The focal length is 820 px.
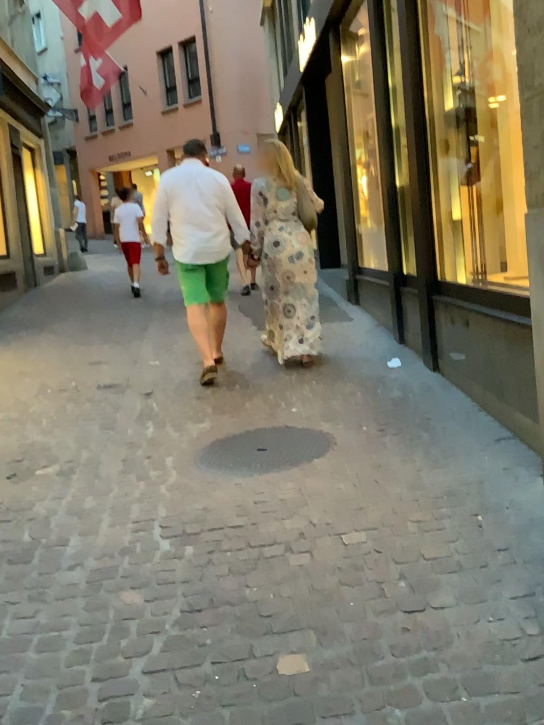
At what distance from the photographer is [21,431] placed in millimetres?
4895

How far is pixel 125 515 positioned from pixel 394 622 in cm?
145

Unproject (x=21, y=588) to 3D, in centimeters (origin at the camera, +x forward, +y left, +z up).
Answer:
(295, 88, -79)

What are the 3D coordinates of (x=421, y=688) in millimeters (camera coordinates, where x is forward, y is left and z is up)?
(2161, -381, -830)

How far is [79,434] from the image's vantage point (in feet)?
15.6

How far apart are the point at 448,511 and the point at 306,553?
1.96 ft

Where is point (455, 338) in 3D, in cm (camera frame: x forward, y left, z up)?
(499, -112, 14)

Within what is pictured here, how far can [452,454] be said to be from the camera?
3801mm

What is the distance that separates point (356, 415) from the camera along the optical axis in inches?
181

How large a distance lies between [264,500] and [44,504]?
3.27 feet

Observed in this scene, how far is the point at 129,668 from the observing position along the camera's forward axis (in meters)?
2.42

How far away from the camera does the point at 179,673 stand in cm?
236

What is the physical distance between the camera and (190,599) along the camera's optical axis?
2.76 m

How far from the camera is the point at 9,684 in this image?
242 cm

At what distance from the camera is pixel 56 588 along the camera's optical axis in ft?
9.62
